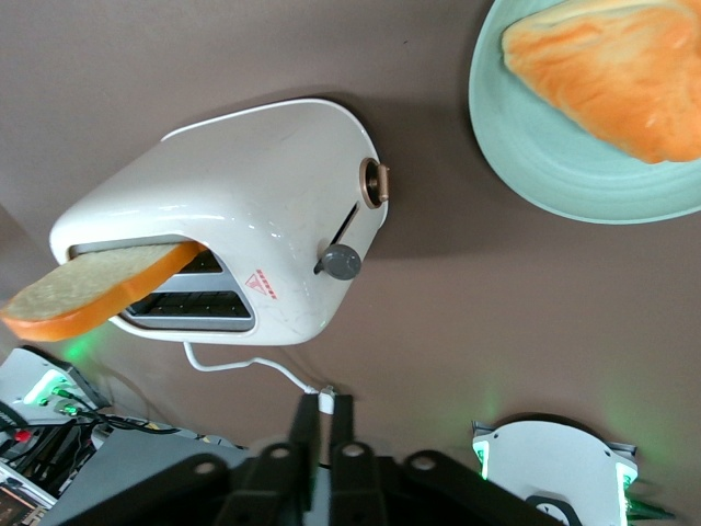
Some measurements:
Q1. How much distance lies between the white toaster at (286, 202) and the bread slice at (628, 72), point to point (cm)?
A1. ~20.1 cm

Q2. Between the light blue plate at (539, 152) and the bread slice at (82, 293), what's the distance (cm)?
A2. ~31.7 cm

